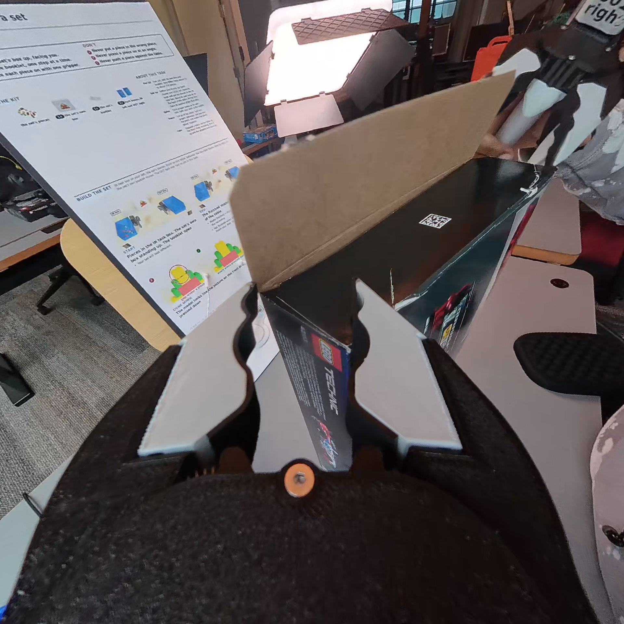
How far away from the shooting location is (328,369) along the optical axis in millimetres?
149

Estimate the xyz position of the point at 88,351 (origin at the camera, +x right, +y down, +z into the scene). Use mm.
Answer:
(-1367, 240, 1605)

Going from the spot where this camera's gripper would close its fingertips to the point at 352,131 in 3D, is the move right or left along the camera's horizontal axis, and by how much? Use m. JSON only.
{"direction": "right", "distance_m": 0.019}

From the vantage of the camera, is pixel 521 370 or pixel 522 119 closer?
pixel 522 119

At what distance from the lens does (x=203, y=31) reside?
347.5 cm

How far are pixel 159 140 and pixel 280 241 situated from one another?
0.408 m

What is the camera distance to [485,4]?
3838 millimetres

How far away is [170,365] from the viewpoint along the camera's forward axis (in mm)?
83

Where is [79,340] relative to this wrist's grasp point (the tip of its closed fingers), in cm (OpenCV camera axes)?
(-149.0, 19.9, 152.7)

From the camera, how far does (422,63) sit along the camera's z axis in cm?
335.0

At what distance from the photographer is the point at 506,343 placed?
541mm

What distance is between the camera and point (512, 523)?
49mm

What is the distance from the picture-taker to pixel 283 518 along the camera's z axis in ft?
0.152

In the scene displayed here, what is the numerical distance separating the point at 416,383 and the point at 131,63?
0.567 meters

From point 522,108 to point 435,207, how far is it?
0.184 meters

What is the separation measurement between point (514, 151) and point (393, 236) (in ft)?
0.801

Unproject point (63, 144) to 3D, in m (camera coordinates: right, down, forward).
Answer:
(-0.311, -0.210, 0.327)

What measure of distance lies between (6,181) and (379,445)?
260.2cm

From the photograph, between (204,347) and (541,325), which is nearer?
(204,347)

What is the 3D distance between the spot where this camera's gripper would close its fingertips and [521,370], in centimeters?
54.3

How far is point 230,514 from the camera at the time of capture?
0.154 ft

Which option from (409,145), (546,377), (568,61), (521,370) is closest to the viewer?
(409,145)

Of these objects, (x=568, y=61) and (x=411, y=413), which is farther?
(x=568, y=61)

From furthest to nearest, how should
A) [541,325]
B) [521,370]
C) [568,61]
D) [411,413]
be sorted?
[541,325] → [521,370] → [568,61] → [411,413]

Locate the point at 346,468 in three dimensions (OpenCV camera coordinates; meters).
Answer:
(0.034, 0.155, 0.259)

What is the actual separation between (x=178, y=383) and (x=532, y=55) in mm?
382

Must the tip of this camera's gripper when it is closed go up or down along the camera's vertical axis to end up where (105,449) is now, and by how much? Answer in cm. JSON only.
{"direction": "down", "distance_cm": 4.6}
